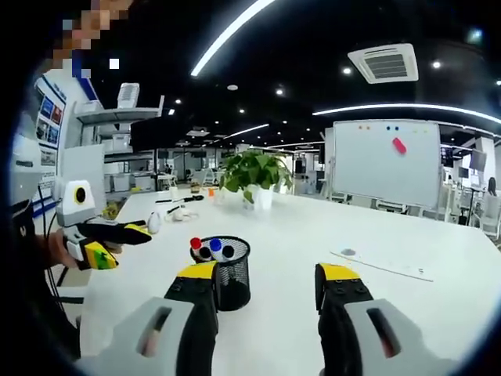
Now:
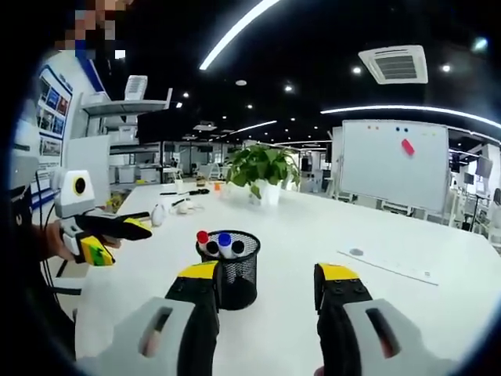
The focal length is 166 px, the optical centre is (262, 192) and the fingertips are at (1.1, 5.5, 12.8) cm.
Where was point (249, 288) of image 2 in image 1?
[243, 290]
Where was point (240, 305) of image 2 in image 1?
[235, 307]
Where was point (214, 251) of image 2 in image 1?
[206, 255]
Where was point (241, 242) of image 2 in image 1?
[231, 247]
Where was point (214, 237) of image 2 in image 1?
[206, 243]
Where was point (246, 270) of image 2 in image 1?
[239, 273]
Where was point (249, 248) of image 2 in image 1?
[239, 253]
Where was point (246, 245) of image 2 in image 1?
[237, 250]
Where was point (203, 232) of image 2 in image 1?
[196, 238]
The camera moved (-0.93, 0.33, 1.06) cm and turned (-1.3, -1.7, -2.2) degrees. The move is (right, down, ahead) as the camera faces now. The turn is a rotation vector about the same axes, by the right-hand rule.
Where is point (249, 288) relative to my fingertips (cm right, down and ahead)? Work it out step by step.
Match in image 1: (243, 290)
Lens distortion: too large to triangulate
Estimated depth ~ 20.6 cm
Right of the camera ~ -1.8 cm
Down from the camera ~ 13.7 cm
Offset = (right, down, depth) - fingertips = (-1.8, 13.7, 20.6) - (1.1, 5.5, 12.8) = (-2.9, 8.2, 7.8) cm
Between the fingers? no
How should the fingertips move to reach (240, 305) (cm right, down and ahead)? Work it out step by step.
Match in image 1: (235, 307)
Lens distortion: too large to triangulate
Estimated depth ~ 19.9 cm
Right of the camera ~ -3.1 cm
Down from the camera ~ 16.6 cm
Offset = (right, down, depth) - fingertips = (-3.1, 16.6, 19.9) - (1.1, 5.5, 12.8) = (-4.2, 11.1, 7.1) cm
Between the fingers? no
